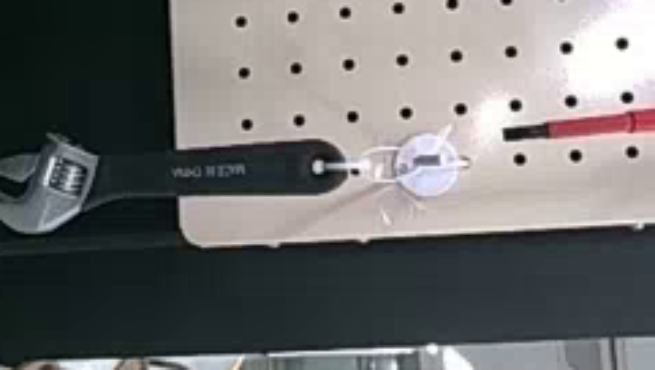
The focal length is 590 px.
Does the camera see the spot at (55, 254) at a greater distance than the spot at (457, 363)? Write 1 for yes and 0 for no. 0
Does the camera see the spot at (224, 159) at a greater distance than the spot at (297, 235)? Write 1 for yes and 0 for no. 0
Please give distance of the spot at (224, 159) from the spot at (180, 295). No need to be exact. 15 cm.
